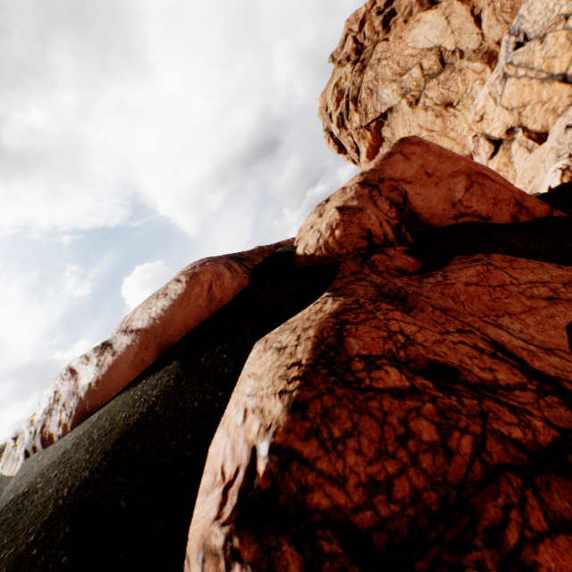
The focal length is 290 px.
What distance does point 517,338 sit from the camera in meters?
4.26

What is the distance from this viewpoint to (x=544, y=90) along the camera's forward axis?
58.6 ft

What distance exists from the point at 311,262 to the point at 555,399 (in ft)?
15.6

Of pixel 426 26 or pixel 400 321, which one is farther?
pixel 426 26

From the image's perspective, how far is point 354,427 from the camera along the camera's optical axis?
2562 mm

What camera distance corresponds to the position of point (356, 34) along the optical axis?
36.0 m

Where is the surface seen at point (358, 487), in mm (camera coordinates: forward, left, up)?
(2385, -607, -1681)

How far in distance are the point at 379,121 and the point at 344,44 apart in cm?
1298

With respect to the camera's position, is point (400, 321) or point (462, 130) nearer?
point (400, 321)

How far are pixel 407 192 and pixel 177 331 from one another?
673cm

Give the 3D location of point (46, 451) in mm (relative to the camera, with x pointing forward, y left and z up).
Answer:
(5203, 4349, -3016)

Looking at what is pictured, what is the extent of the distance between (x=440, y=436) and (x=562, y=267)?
5.25m

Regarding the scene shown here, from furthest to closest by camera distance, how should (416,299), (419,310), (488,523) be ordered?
1. (416,299)
2. (419,310)
3. (488,523)

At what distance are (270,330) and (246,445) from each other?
8.42 ft

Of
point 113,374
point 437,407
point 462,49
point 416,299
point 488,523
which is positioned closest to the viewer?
point 488,523

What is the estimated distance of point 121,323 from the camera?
345 inches

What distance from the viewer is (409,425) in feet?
8.25

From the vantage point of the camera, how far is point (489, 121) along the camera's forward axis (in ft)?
72.1

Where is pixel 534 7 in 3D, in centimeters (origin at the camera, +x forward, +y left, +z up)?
(1736, -1505, 1690)

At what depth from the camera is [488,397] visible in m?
2.98

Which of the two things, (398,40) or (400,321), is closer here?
(400,321)

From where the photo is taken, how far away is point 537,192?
12992 mm

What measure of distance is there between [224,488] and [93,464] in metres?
2.74
